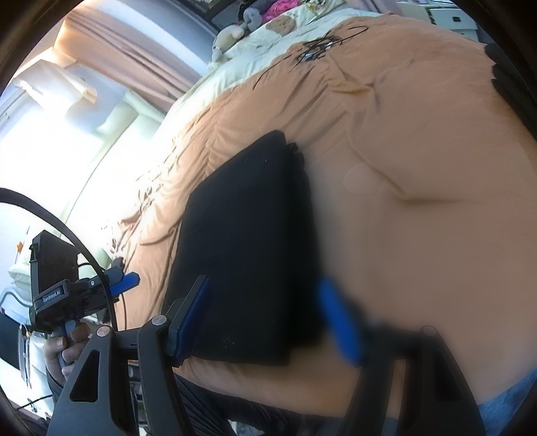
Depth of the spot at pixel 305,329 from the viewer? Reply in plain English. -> Roughly 15.7cm.
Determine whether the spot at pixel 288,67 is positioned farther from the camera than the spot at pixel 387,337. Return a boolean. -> True
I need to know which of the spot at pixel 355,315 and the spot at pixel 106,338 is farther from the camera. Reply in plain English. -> I'd go with the spot at pixel 355,315.
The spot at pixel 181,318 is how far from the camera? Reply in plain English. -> It's 7.4cm away.
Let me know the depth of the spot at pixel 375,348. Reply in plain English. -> It's 5.7cm away.
